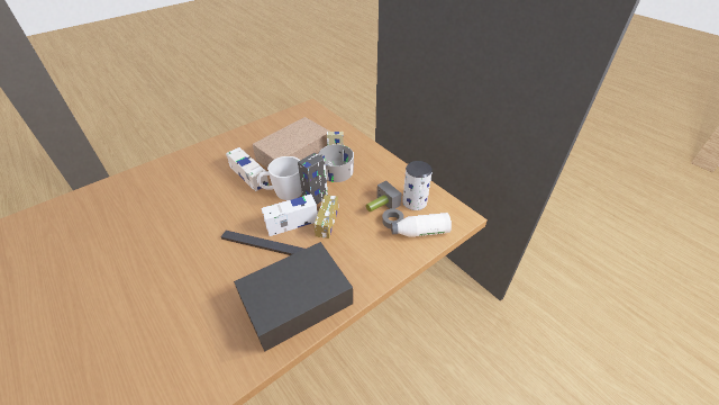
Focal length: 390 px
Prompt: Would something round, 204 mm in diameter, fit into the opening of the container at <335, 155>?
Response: no

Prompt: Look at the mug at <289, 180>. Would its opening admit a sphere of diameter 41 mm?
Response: yes

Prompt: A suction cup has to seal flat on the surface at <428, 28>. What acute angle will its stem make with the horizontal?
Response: 0 deg

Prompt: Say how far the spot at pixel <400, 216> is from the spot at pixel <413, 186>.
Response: 86 mm

